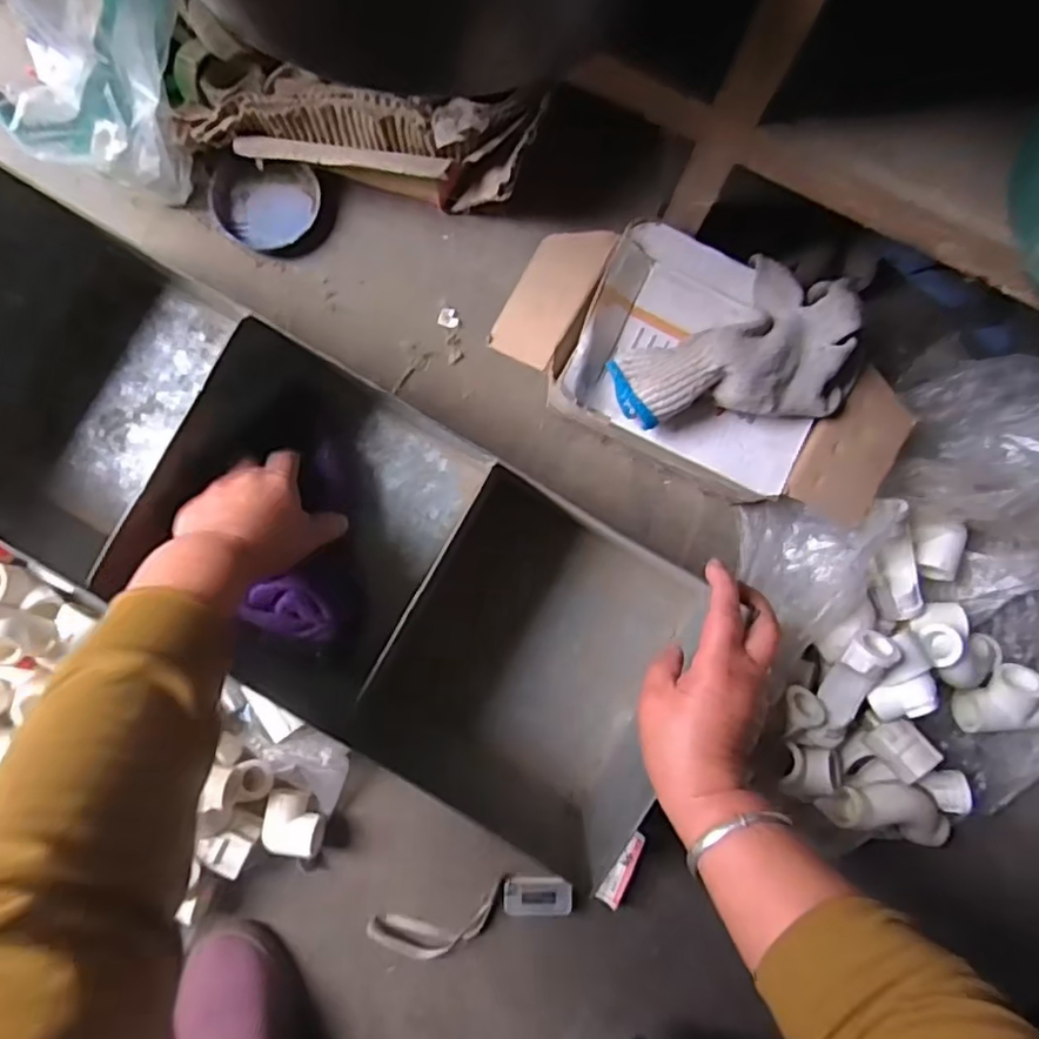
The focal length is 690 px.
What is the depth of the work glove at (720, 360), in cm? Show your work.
Edge pixels: (608, 363), (857, 348)
Actual size: about 15.8 cm
Size in the image = sqrt((857 - 608)^2 + (363 - 348)^2) = 249 px
Depth = focal length * actual size / size in the image = 690 * 15.8 / 249 = 43.8 cm
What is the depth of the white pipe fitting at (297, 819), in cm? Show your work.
Edge pixels: (293, 788), (293, 858)
Actual size: about 5.3 cm
Size in the image = 858 - 788 = 70 px
Depth = focal length * actual size / size in the image = 690 * 5.3 / 70 = 52.2 cm
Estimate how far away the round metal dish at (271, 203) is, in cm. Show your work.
Edge pixels: (208, 203), (321, 203)
Actual size: about 9.0 cm
Size in the image = 321 - 208 = 113 px
Depth = focal length * actual size / size in the image = 690 * 9.0 / 113 = 55.0 cm
